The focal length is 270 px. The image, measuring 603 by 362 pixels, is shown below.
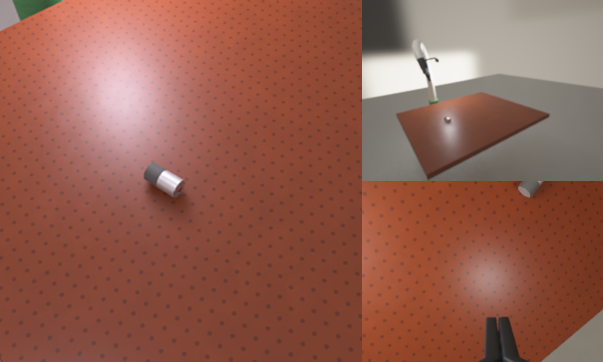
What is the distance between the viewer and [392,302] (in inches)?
15.71

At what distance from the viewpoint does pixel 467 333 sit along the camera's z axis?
0.440 meters

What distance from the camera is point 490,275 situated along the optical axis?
0.437 m

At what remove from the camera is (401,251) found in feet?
1.285

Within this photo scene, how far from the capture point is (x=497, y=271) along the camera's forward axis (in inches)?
17.30

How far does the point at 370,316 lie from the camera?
393 millimetres

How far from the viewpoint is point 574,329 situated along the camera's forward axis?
1.639ft

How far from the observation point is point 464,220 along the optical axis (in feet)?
1.349
